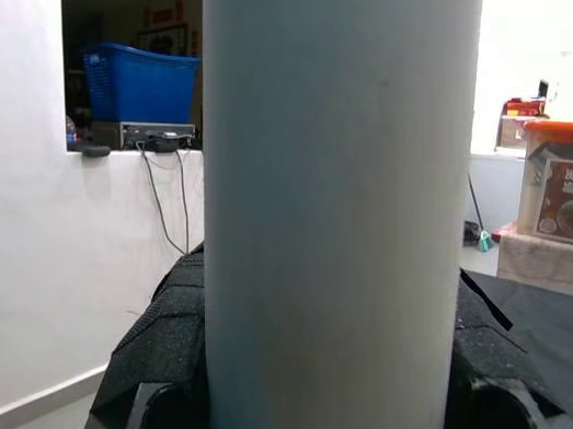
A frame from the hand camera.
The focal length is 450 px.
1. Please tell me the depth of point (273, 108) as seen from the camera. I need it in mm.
I'd estimate 56 mm.
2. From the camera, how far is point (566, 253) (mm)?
The camera is 1046 mm from point (566, 253).
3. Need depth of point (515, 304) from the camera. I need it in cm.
About 69.3 cm from the camera.
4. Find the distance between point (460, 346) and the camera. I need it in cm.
Maybe 6.9 cm.
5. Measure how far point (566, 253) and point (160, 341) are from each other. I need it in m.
Looks like 1.185 m.
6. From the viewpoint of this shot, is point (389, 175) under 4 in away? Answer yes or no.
yes
